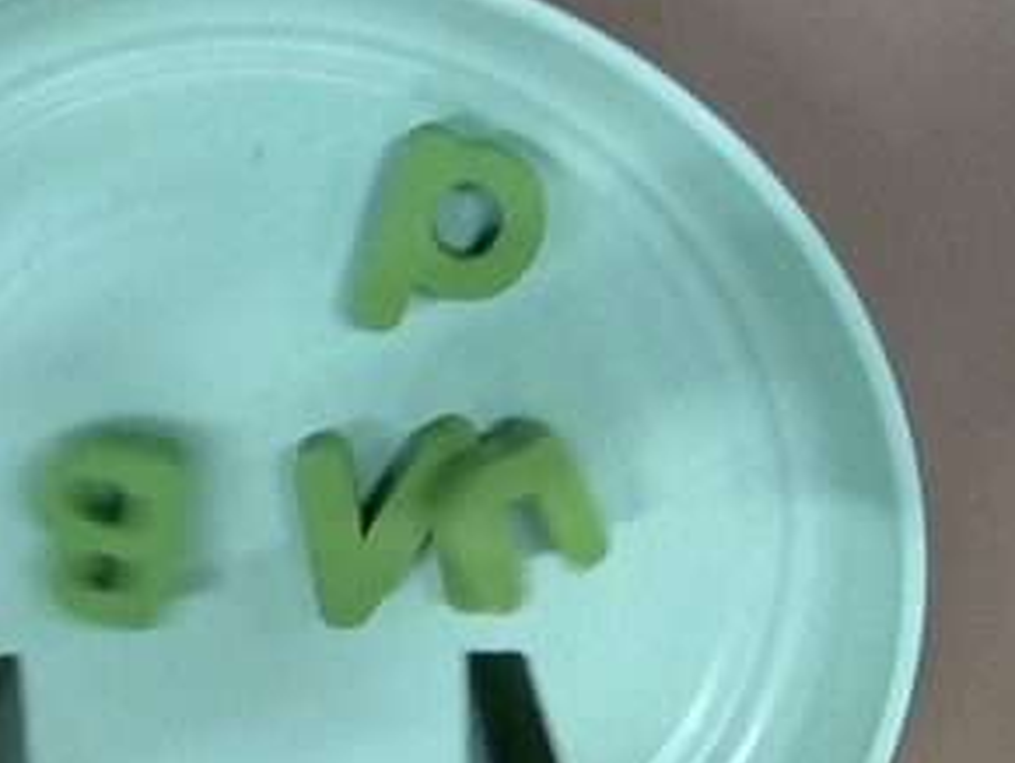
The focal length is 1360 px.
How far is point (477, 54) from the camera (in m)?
0.195
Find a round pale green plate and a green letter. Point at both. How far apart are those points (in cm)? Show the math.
Round pale green plate: at (71, 204), depth ≈ 21.5 cm
Green letter: at (407, 264), depth ≈ 20.7 cm
Gap in the image plane ≈ 5.3 cm
Depth gap = 21.5 − 20.7 = 0.8 cm
Distance = √(gap in the image plane² + depth gap²) = √(5.3² + 0.8²) = 5.4 cm
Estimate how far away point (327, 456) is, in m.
0.214
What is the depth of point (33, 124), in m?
0.208
